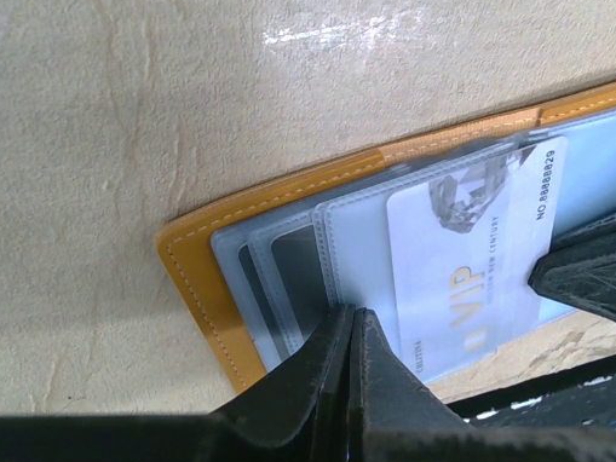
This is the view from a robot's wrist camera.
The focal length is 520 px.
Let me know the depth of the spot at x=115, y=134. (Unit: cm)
Maybe 11.1 cm.

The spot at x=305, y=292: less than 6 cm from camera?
Nope.

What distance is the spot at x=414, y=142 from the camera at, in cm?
It's about 12.8 cm away.

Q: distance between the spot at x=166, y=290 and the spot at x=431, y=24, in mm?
Approximately 93 mm.

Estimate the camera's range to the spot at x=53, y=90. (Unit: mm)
Its depth is about 103 mm.

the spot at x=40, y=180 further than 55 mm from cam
Yep.

